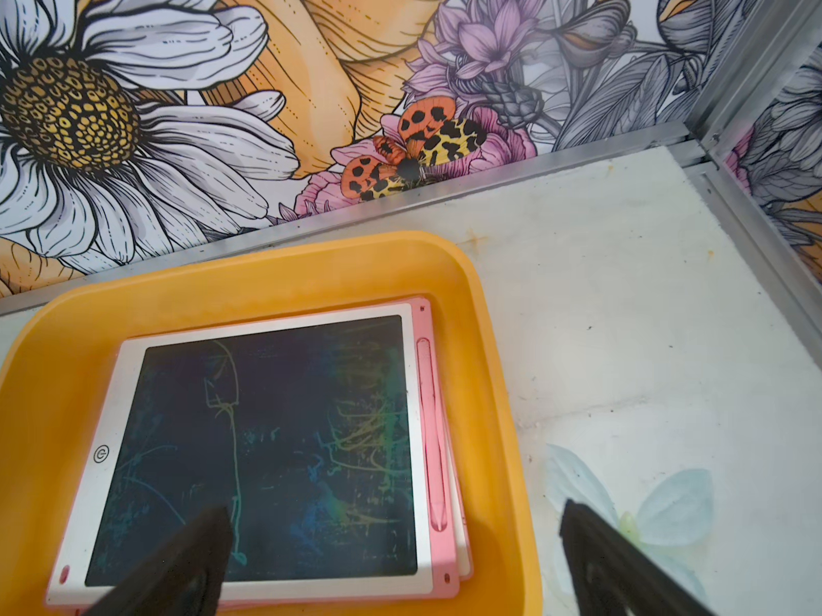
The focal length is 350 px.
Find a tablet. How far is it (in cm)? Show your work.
Location: (283, 420)
Edge pixels: (87, 459), (448, 447)
Span in the image = √((448 − 87)² + (459 − 447)²) = 361 px
Physical span ≈ 28.5 cm
Depth = focal length × physical span / span in the image = 350 × 28.5 / 361 = 27.6 cm
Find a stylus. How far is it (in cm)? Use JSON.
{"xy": [427, 390], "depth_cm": 25.7}
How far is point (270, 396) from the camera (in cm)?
27.3
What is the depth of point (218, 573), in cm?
8.7
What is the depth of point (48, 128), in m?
0.273
